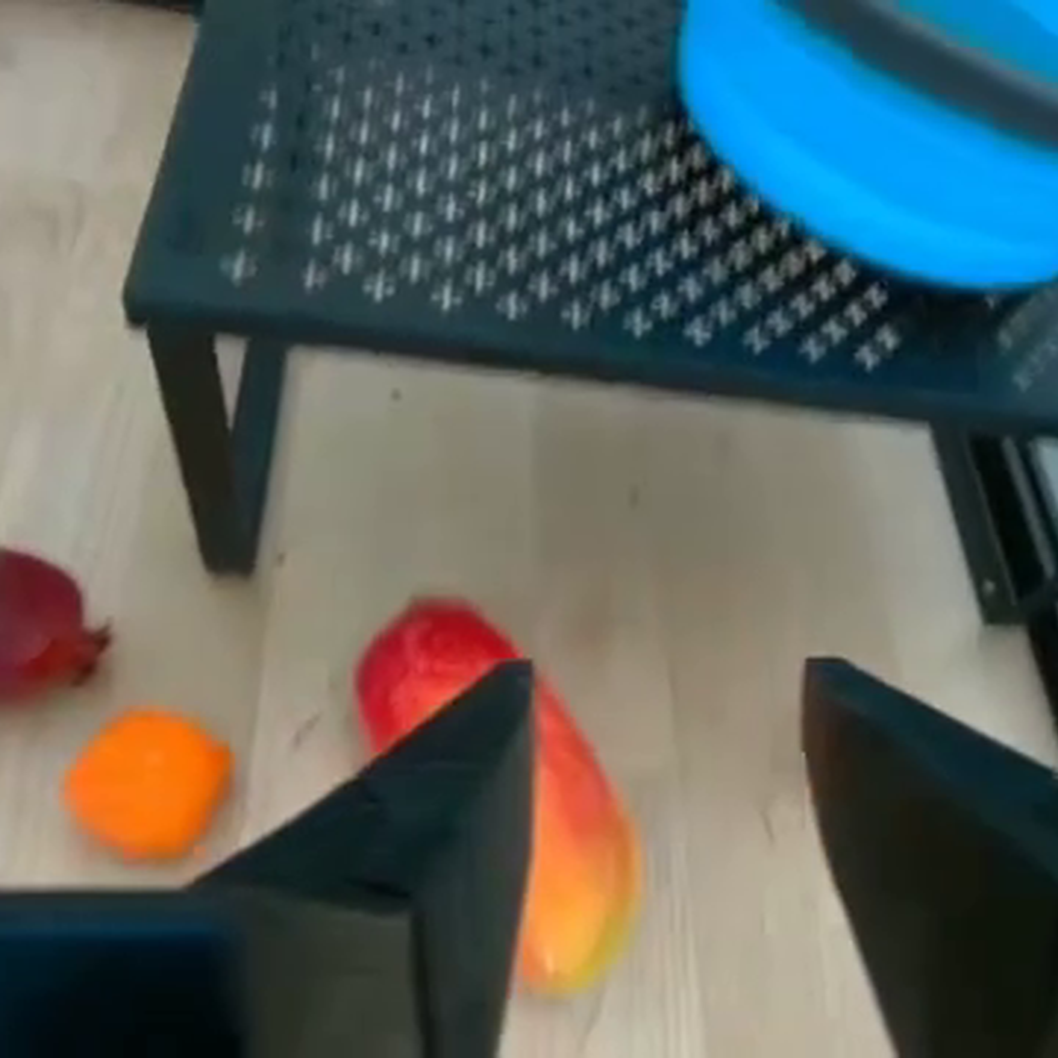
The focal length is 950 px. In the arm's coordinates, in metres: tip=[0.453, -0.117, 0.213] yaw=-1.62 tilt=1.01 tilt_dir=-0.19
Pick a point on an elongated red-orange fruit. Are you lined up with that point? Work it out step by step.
Elongated red-orange fruit: at (430, 656)
Going straight down, the gripper lands at: (443, 1010)
Offset right in the picture ~ -0.017 m
Offset up in the picture ~ 0.083 m
Picture right, in the arm's axes = (cos(yaw), sin(yaw)) = (cos(-1.62), sin(-1.62)) = (-0.049, -0.999)
Picture up, in the arm's axes = (-sin(yaw), cos(yaw)) = (0.999, -0.049)
Move = offset right * picture right + offset up * picture up = -0.017 * (-0.049, -0.999) + 0.083 * (0.999, -0.049) = (0.084, 0.013) m
Goal = tip + move = (0.453, -0.117) + (0.084, 0.013) = (0.537, -0.104) m
Distance to move = sqrt(0.084**2 + 0.013**2) = 0.085 m
Lined up (within 0.02 m)? 0.085 >= 0.02, so no
